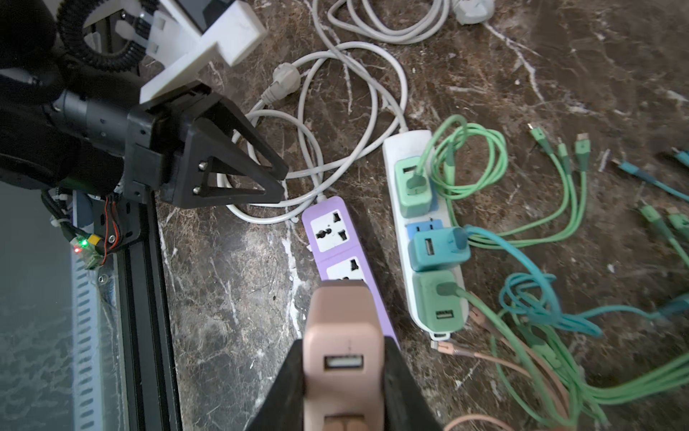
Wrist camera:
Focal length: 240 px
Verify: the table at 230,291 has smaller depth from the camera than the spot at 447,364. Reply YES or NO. NO
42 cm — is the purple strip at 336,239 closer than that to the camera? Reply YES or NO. YES
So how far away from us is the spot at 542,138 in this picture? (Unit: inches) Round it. 10 in
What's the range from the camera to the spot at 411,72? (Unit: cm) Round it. 31 cm
